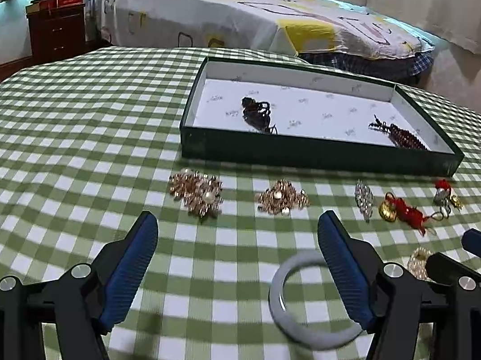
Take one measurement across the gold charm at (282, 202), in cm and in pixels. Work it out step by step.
True size ≈ 2.7 cm
Edge pixels: (274, 185), (288, 214)
Size in the image = √((288 - 274)² + (214 - 185)²) = 32 px
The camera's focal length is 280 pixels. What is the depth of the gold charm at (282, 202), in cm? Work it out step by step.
Depth = focal length · true size / size in the image = 280 · 2.7 / 32 = 23.6 cm
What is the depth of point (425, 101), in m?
0.486
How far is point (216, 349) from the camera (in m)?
0.120
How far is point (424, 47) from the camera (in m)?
1.329
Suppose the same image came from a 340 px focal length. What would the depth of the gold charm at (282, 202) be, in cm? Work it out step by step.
Depth = focal length · true size / size in the image = 340 · 2.7 / 32 = 28.7 cm
